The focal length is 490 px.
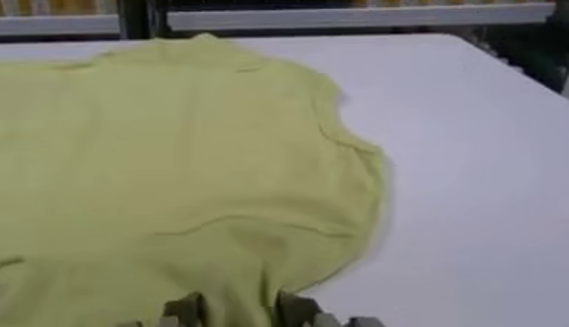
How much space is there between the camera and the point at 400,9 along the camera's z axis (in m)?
1.161

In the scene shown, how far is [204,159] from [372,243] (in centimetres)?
14.4

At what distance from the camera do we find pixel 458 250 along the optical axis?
295 millimetres

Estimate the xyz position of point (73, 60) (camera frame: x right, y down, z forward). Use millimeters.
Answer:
(-244, -119, 546)

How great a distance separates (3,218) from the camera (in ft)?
0.965

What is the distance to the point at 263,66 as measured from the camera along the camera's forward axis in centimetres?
54.7

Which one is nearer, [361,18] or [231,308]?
[231,308]

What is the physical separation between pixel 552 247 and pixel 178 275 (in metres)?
0.222

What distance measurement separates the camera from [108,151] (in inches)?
14.90

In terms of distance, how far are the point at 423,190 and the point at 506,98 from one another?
0.216m

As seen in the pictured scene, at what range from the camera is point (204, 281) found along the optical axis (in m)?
0.239

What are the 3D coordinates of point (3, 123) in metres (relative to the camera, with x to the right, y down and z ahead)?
(-0.252, -0.037, 0.413)

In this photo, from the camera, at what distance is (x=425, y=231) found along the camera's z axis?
0.310 m

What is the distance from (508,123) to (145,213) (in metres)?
0.333

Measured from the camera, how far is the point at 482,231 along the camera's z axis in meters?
0.313

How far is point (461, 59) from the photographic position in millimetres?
617

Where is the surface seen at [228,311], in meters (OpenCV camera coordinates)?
(-0.027, 0.071, 0.225)

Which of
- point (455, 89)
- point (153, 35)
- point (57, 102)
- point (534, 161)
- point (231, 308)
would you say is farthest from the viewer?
point (153, 35)

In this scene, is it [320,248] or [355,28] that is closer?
[320,248]

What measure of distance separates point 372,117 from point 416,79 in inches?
4.83

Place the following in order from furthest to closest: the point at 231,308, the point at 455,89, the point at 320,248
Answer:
the point at 455,89, the point at 320,248, the point at 231,308

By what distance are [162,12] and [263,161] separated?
0.827m

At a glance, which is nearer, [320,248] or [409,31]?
[320,248]
